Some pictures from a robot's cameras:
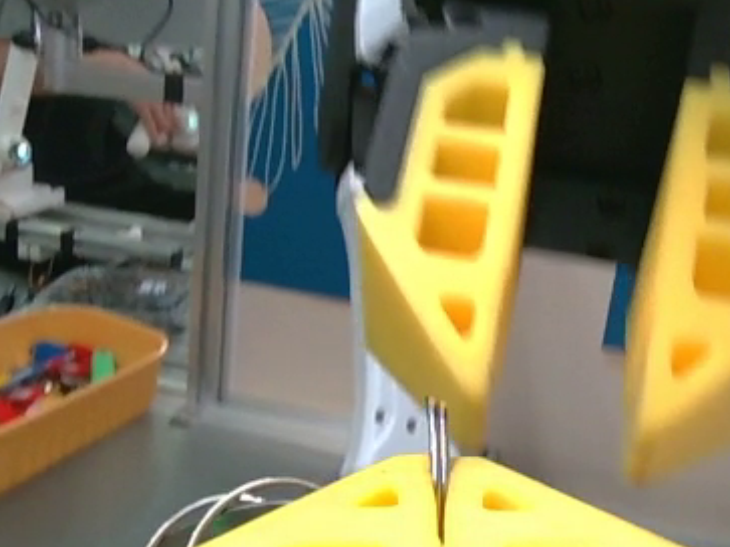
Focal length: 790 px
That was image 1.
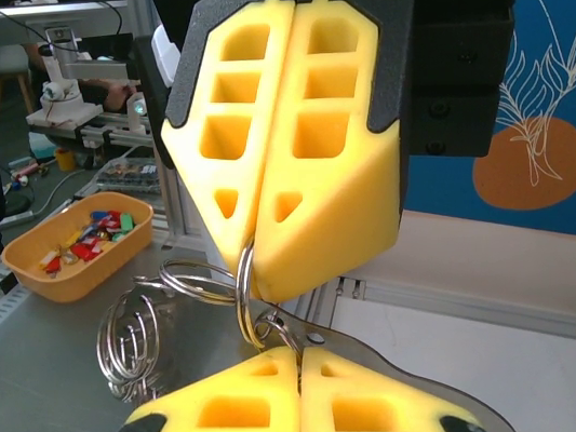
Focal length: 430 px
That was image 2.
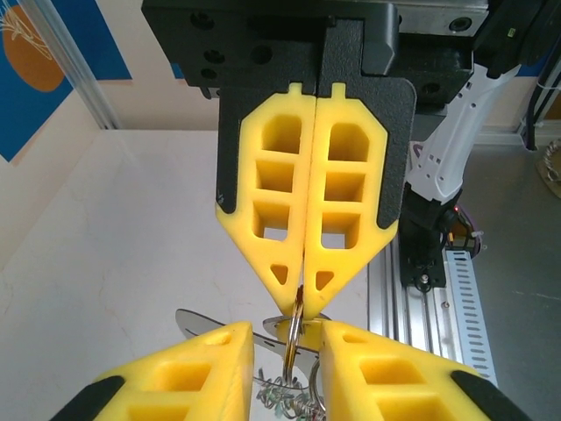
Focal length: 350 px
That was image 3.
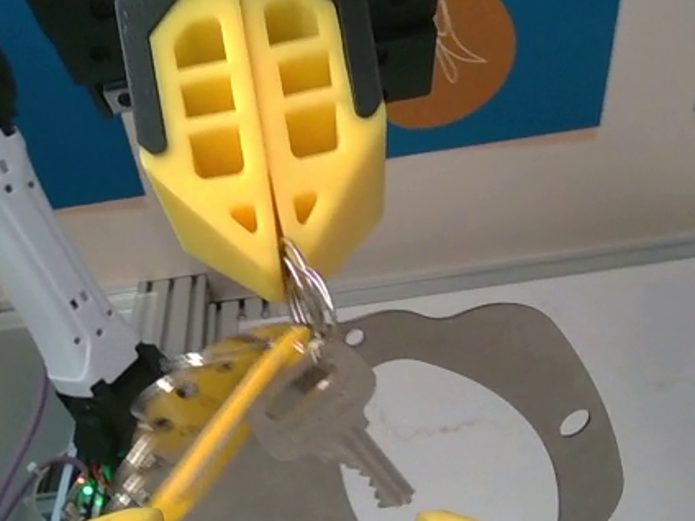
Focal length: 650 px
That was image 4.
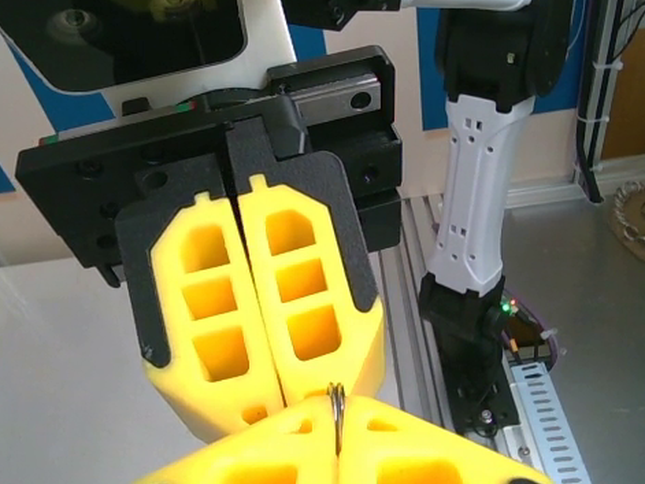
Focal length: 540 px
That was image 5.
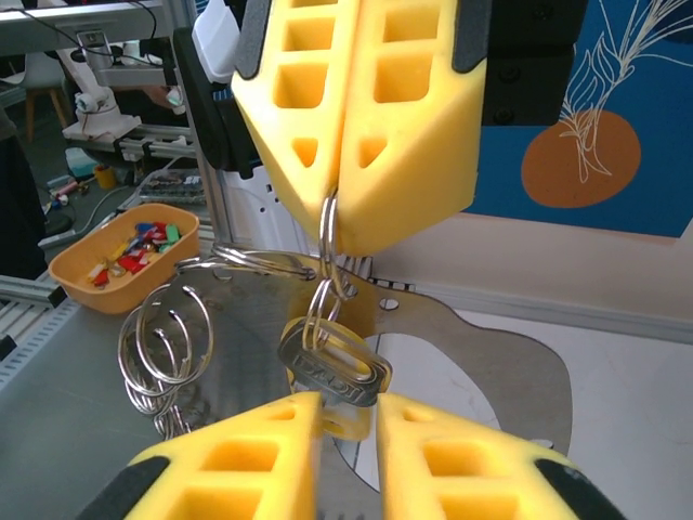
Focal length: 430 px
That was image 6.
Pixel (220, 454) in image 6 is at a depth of 70 millimetres.
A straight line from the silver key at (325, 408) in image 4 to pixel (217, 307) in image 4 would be 696 millimetres long.
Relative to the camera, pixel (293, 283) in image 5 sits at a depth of 120 millimetres.
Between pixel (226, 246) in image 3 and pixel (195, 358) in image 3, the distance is 590 millimetres.
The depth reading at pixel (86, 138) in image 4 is 705 millimetres.
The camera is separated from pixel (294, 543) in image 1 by 74 millimetres.
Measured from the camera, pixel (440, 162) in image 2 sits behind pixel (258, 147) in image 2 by 578 millimetres.
